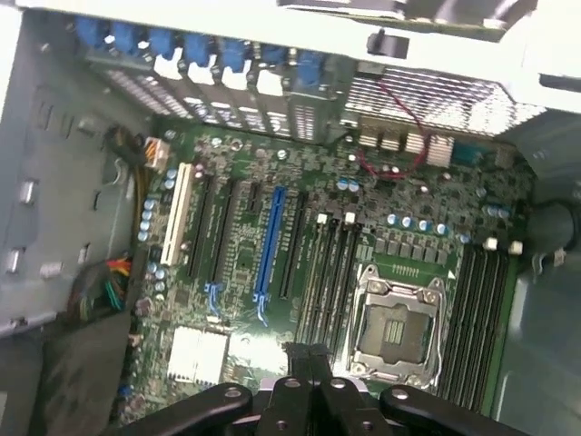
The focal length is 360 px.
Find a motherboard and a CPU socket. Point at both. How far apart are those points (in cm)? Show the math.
Motherboard: pixel (279, 241), depth ≈ 30.6 cm
CPU socket: pixel (396, 326), depth ≈ 29.7 cm
Offset in the image plane ≈ 12.1 cm
Depth offset = 30.6 - 29.7 = 0.9 cm
Straight-line distance = √(offset in the image plane² + depth offset²) = √(12.1² + 0.9²) = 12.1 cm
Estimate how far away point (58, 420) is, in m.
0.22
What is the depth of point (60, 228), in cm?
22.5
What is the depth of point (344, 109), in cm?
26.8
